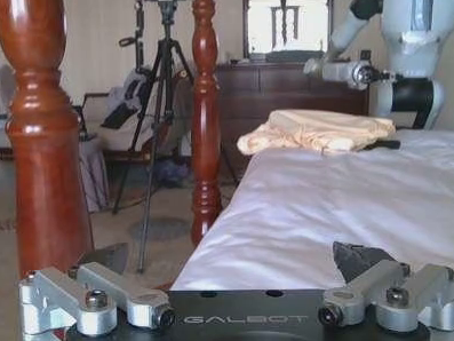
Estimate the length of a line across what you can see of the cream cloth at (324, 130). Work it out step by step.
Real size ≈ 47.5 cm
Opposite edges: (249, 133), (394, 129)
Size in pixels = √((394 - 249)² + (133 - 129)²) = 145 px
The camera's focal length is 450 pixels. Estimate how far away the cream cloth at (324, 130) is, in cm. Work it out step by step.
Depth = focal length × real size / size in pixels = 450 × 47.5 / 145 = 147.4 cm
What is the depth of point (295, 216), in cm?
77.2
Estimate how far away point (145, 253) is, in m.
2.19
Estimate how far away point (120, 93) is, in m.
3.75
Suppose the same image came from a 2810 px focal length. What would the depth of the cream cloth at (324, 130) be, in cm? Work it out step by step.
Depth = focal length × real size / size in pixels = 2810 × 47.5 / 145 = 920.5 cm
